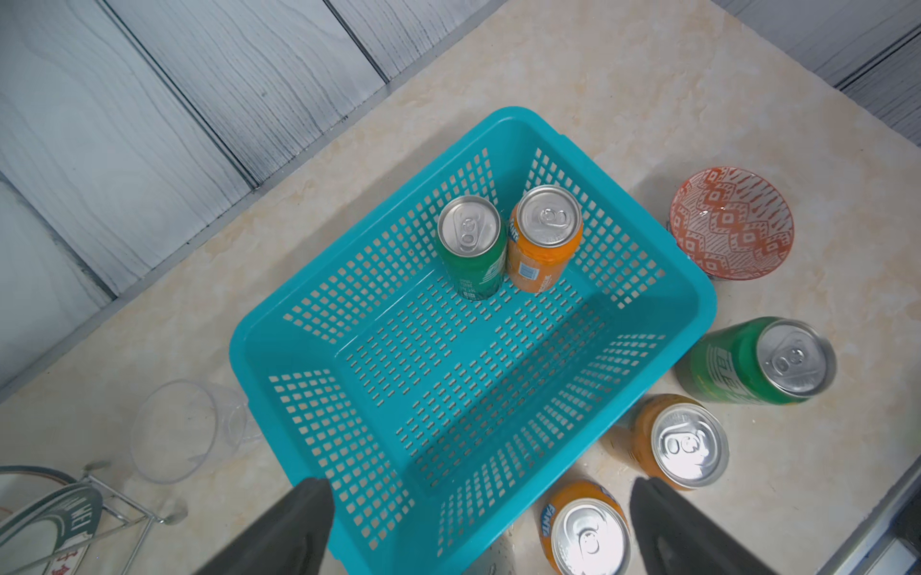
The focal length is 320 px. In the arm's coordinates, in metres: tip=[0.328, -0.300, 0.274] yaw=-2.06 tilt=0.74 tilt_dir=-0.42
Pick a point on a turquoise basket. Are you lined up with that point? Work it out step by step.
Turquoise basket: at (423, 396)
Going straight down, the gripper lands at: (486, 422)
Gap right in the picture ≈ -0.068 m
Gap up in the picture ≈ 0.025 m
Picture right, in the arm's axes = (cos(yaw), sin(yaw)) = (cos(-2.06), sin(-2.06)) = (-0.470, -0.883)
Picture up, in the arm's axes = (-sin(yaw), cos(yaw)) = (0.883, -0.470)
Move = gap right × picture right + gap up × picture up = -0.068 × (-0.470, -0.883) + 0.025 × (0.883, -0.470) = (0.054, 0.048) m
Goal = tip + move = (0.328, -0.300) + (0.054, 0.048) = (0.382, -0.252) m
Distance to move = √(0.054² + 0.048²) = 0.072 m
Lined up (within 0.02 m)? 0.072 ≥ 0.02, so no
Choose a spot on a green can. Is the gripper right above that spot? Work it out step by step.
Green can: at (765, 360)
Going straight down, the gripper lands at: (486, 422)
Gap right in the picture ≈ 0.208 m
Gap up in the picture ≈ 0.048 m
Picture right, in the arm's axes = (cos(yaw), sin(yaw)) = (cos(-2.06), sin(-2.06)) = (-0.470, -0.883)
Picture up, in the arm's axes = (-sin(yaw), cos(yaw)) = (0.883, -0.470)
Move = gap right × picture right + gap up × picture up = 0.208 × (-0.470, -0.883) + 0.048 × (0.883, -0.470) = (-0.055, -0.206) m
Goal = tip + move = (0.328, -0.300) + (-0.055, -0.206) = (0.273, -0.506) m
Distance to move = √((-0.055)² + (-0.206)²) = 0.213 m
Lined up (within 0.02 m)? 0.213 ≥ 0.02, so no
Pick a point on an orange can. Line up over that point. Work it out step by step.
Orange can: at (545, 222)
Going straight down, the gripper lands at: (486, 422)
Gap right in the picture ≈ 0.052 m
Gap up in the picture ≈ 0.153 m
Picture right, in the arm's axes = (cos(yaw), sin(yaw)) = (cos(-2.06), sin(-2.06)) = (-0.470, -0.883)
Picture up, in the arm's axes = (-sin(yaw), cos(yaw)) = (0.883, -0.470)
Move = gap right × picture right + gap up × picture up = 0.052 × (-0.470, -0.883) + 0.153 × (0.883, -0.470) = (0.111, -0.118) m
Goal = tip + move = (0.328, -0.300) + (0.111, -0.118) = (0.439, -0.418) m
Distance to move = √(0.111² + (-0.118)²) = 0.162 m
Lined up already (within 0.02 m)? 0.162 ≥ 0.02, so no
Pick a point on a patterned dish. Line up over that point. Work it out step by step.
Patterned dish: at (730, 220)
Going straight down, the gripper lands at: (486, 422)
Gap right in the picture ≈ 0.271 m
Gap up in the picture ≈ 0.199 m
Picture right, in the arm's axes = (cos(yaw), sin(yaw)) = (cos(-2.06), sin(-2.06)) = (-0.470, -0.883)
Picture up, in the arm's axes = (-sin(yaw), cos(yaw)) = (0.883, -0.470)
Move = gap right × picture right + gap up × picture up = 0.271 × (-0.470, -0.883) + 0.199 × (0.883, -0.470) = (0.048, -0.333) m
Goal = tip + move = (0.328, -0.300) + (0.048, -0.333) = (0.376, -0.633) m
Distance to move = √(0.048² + (-0.333)²) = 0.336 m
Lined up already (within 0.02 m)? 0.336 ≥ 0.02, so no
